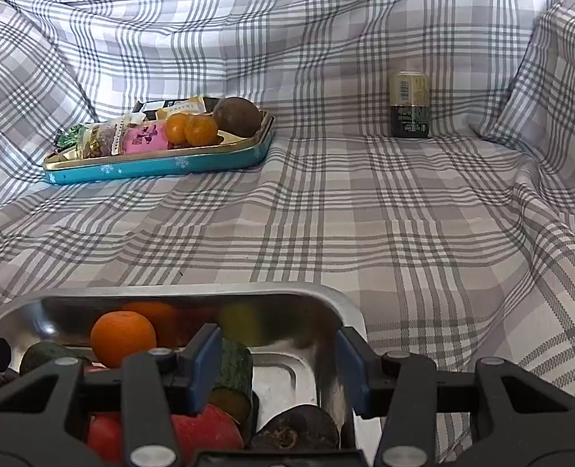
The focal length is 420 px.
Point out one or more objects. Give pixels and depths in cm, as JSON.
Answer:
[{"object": "blue tin tray", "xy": [155, 166], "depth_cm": 48.0}, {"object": "small dark jar", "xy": [409, 114], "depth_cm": 55.4}, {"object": "metal tray", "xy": [178, 301], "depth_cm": 26.2}]

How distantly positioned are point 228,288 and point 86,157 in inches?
13.50

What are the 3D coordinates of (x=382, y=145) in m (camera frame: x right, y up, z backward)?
(0.121, 0.112, -0.533)

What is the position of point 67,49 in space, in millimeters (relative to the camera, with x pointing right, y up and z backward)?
(-381, 319, -630)

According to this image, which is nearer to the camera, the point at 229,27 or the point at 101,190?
the point at 101,190

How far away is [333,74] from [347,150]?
15.4 centimetres

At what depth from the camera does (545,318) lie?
0.169 m

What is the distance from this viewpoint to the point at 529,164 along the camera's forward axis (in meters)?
0.434

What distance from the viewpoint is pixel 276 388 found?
0.230 meters

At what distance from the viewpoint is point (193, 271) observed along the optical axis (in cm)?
30.7

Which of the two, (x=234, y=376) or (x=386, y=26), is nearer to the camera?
(x=234, y=376)

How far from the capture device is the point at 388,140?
0.552m

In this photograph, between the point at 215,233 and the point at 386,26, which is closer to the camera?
the point at 215,233

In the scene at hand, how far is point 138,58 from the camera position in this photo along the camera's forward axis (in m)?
0.606

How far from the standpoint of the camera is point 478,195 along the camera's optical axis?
0.389m

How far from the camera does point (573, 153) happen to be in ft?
1.297

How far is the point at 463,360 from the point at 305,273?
12.3cm

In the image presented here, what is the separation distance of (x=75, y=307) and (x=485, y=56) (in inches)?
22.28
